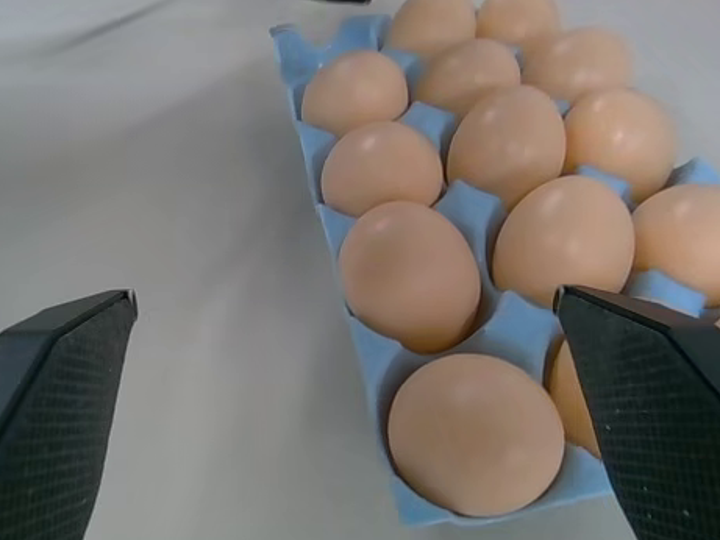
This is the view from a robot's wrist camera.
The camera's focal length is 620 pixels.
So how far away from us is the spot at pixel (x=263, y=461) in this picture? (in millimetres) A rough figure will do.
=> In this image, the depth of the spot at pixel (x=263, y=461) is roughly 153 mm.
Say whether the spot at pixel (x=183, y=415) is located less than 300 mm from the camera that shot this.
=> yes
Which object lies further away from the lens, the spot at pixel (x=698, y=487) or the spot at pixel (x=417, y=114)?
=> From the camera's viewpoint, the farther of the spot at pixel (x=698, y=487) and the spot at pixel (x=417, y=114) is the spot at pixel (x=417, y=114).
For this image, determine the depth of the spot at pixel (x=719, y=394). (in millimetres) A rough figure will do.
=> The camera depth at the spot at pixel (x=719, y=394) is 67 mm.
From the camera, how far is the spot at pixel (x=433, y=170)? (in millimetres) A rough figure will do.
=> The spot at pixel (x=433, y=170) sits 157 mm from the camera.
Need depth of the spot at pixel (x=21, y=364) from the camera. (in millimetres) A rough figure will do.
=> The range from the camera to the spot at pixel (x=21, y=364) is 66 mm.
